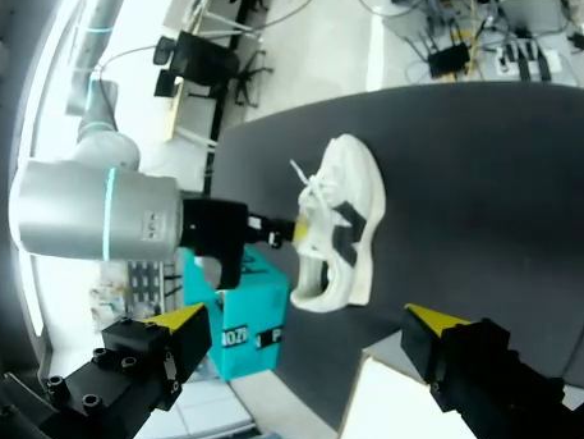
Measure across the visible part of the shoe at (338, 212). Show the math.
Actual span: about 27.3 cm
Endpoints: (337, 309), (339, 137)
Span in pixels = sqrt((339 - 337)^2 + (309 - 137)^2) = 172 px
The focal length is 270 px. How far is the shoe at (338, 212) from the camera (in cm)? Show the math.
Distance from the camera = focal length * actual span / span in pixels = 270 * 27.3 / 172 = 42.9 cm
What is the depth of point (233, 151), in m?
0.922
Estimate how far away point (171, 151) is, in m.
2.891
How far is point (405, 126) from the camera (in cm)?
38.9
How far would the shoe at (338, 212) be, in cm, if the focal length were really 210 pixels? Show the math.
Distance from the camera = focal length * actual span / span in pixels = 210 * 27.3 / 172 = 33.3 cm
